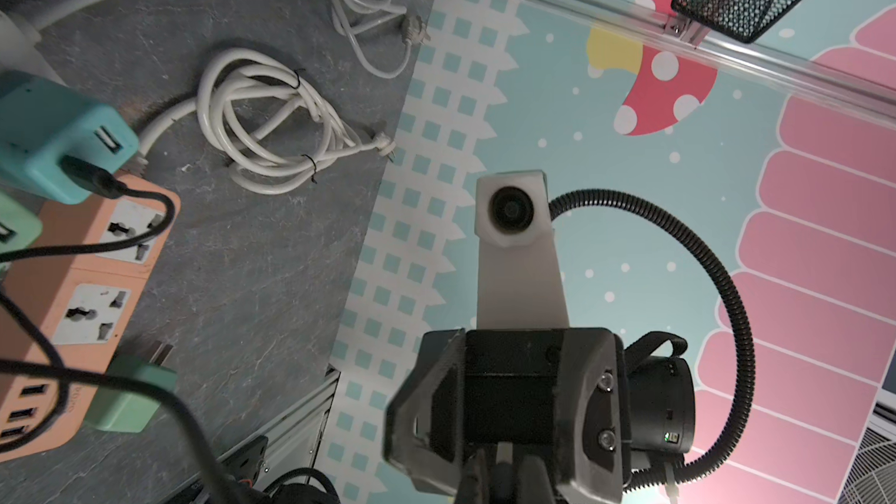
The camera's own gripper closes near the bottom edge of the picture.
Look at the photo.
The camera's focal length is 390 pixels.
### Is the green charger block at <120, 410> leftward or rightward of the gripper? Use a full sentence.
To bring the tool in line with the green charger block at <120, 410>, nudge it left.

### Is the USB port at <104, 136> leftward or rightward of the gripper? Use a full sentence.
To bring the tool in line with the USB port at <104, 136>, nudge it left.

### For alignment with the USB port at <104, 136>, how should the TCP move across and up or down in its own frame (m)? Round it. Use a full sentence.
The in-plane displacement from the gripper axis to the USB port at <104, 136> amounts to 0.17 meters left and 0.06 meters up.

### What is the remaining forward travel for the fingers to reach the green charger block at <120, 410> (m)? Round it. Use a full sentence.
Counting only the direction the gripper points, the green charger block at <120, 410> is ahead of the jaw tips by 0.14 meters.

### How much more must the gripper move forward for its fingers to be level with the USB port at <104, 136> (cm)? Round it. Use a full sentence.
The axial distance from the jaws to the USB port at <104, 136> is 11 centimeters.

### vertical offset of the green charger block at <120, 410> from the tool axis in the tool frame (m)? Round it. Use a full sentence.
In the end effector's frame, the vertical correction needed to align with the green charger block at <120, 410> is 0.12 meters down.

